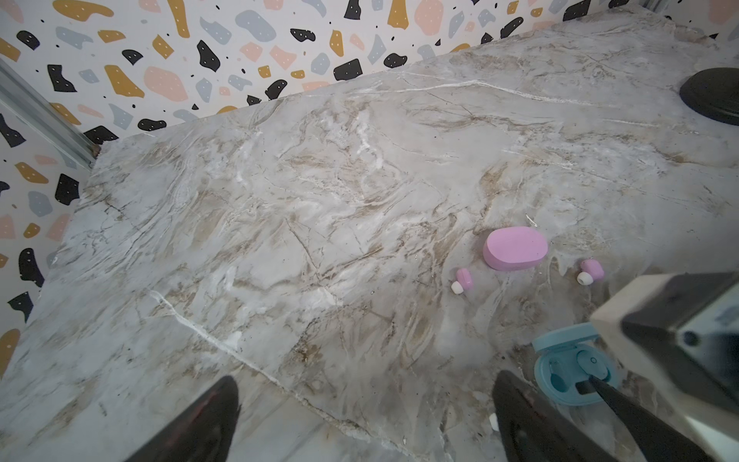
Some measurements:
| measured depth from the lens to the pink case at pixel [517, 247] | 10.4 inches |
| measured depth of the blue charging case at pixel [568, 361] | 8.5 inches |
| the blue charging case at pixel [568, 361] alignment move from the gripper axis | right by 6.8 inches / down by 3.6 inches |
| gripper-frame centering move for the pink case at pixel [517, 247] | right by 6.2 inches / down by 1.3 inches |
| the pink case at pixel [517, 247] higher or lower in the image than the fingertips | higher |
